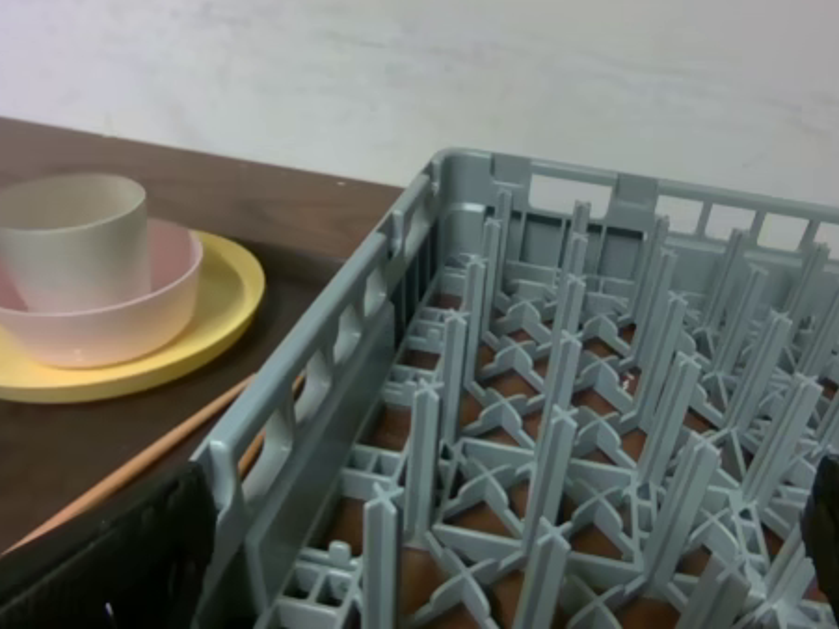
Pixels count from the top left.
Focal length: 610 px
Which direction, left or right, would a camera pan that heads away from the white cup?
right
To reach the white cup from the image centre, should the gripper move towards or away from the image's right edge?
away from
